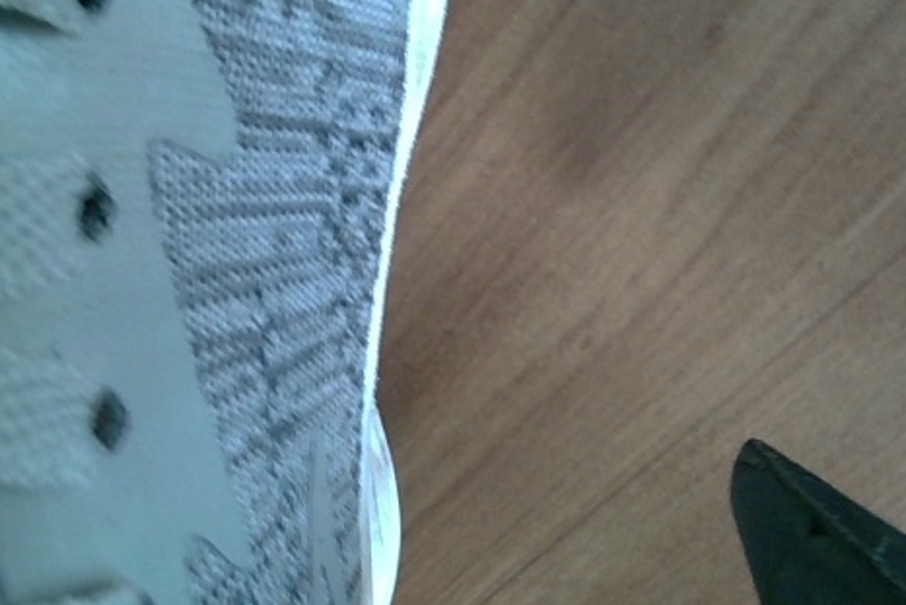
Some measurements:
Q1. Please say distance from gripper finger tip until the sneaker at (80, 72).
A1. Roughly 68 mm

